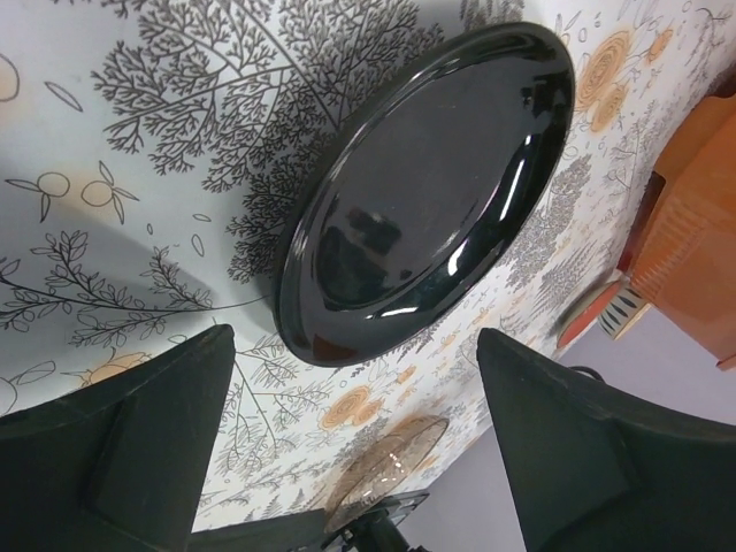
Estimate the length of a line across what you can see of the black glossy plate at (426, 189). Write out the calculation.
Actual span ≈ 13.8 cm
Edges: (292, 351), (551, 32)
Apparent span = √((551 - 292)² + (351 - 32)²) = 411 px
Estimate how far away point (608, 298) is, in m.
0.612
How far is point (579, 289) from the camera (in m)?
0.535
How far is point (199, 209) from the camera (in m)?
0.125
